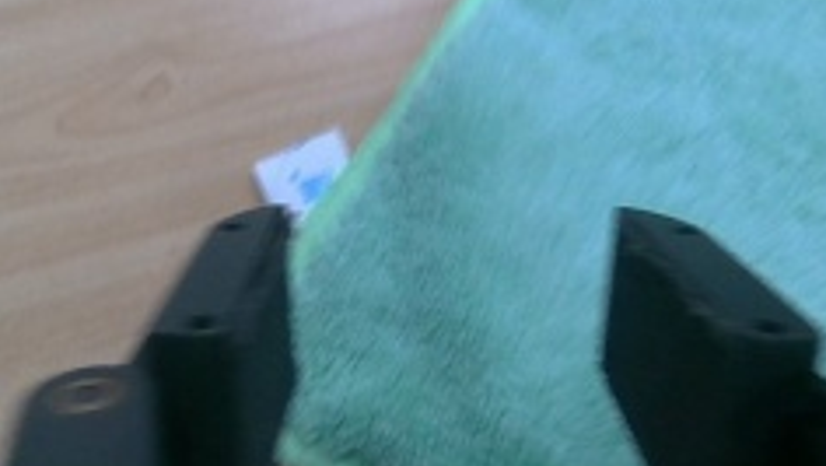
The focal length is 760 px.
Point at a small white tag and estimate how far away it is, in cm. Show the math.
Location: (302, 173)
Opposite edges: (265, 195), (349, 153)
Apparent size = sqrt((349 - 265)^2 + (195 - 153)^2) = 94 px
Actual size: about 2.1 cm
Depth = focal length * actual size / apparent size = 760 * 2.1 / 94 = 17.0 cm
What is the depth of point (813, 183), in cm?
17.2
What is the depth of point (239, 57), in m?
0.18
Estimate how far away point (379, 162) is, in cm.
16.9
